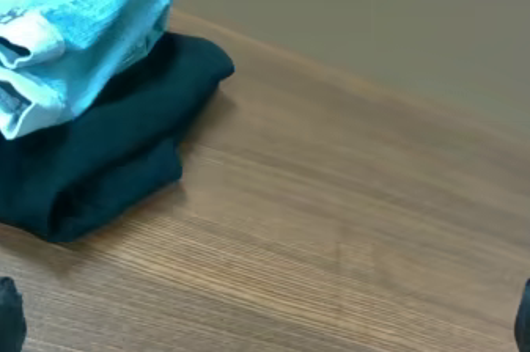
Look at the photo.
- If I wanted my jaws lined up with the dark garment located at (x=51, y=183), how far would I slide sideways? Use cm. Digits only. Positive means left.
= 11.7
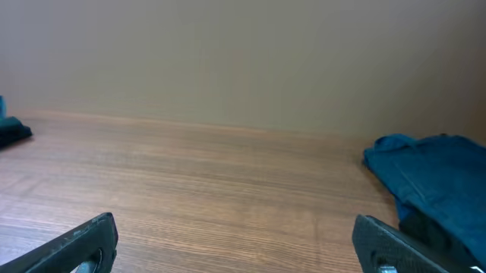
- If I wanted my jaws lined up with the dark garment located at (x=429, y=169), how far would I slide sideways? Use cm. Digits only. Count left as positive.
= -31.4
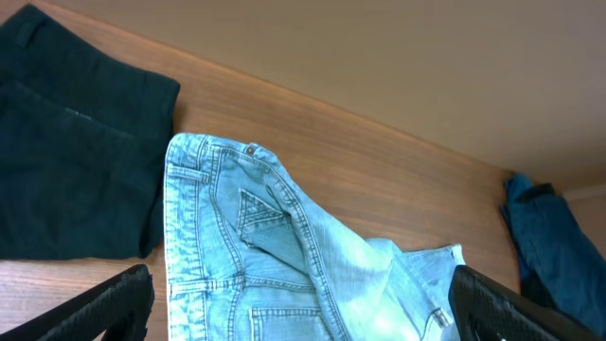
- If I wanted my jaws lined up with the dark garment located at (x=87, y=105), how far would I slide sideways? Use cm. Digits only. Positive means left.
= 25.6
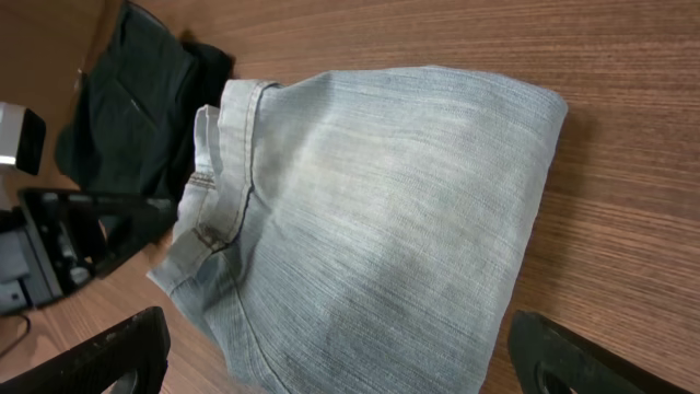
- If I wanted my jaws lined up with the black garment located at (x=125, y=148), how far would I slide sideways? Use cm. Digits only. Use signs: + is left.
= 27.6
